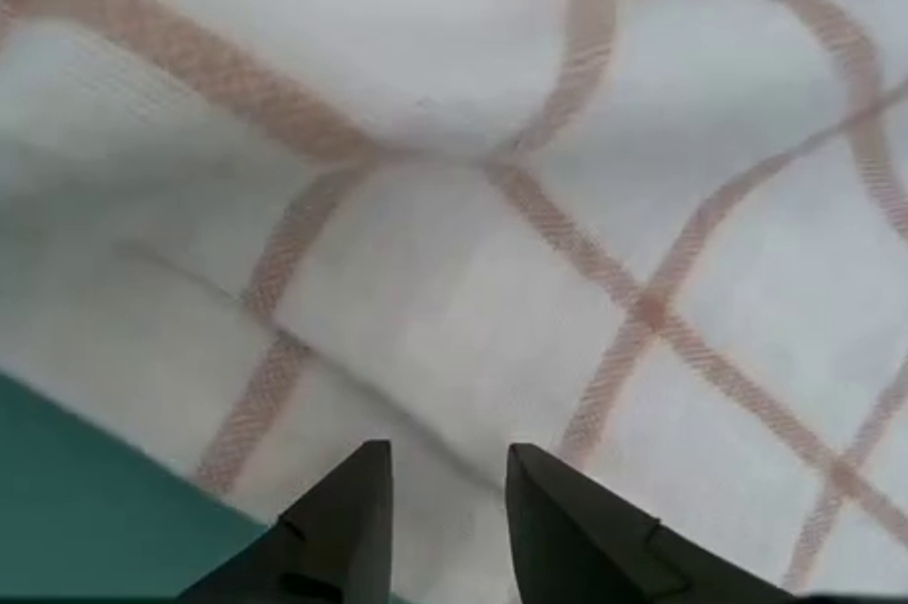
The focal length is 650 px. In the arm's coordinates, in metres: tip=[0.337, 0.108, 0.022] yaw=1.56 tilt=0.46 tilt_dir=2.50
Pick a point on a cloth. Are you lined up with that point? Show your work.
Cloth: pixel (603, 229)
Going straight down, the gripper lands at: (406, 453)
Error right in the picture ≈ 0.043 m
Error up in the picture ≈ 0.047 m
Picture right, in the arm's axes = (cos(yaw), sin(yaw)) = (cos(1.56), sin(1.56)) = (0.011, 1.000)
Picture up, in the arm's axes = (-sin(yaw), cos(yaw)) = (-1.000, 0.011)
Move = error right · picture right + error up · picture up = 0.043 · (0.011, 1.000) + 0.047 · (-1.000, 0.011) = (-0.047, 0.044) m
Goal = tip + move = (0.337, 0.108) + (-0.047, 0.044) = (0.290, 0.152) m
Distance to move = √((-0.047)² + 0.044²) = 0.064 m
Lined up (within 0.02 m)? 0.064 ≥ 0.02, so no
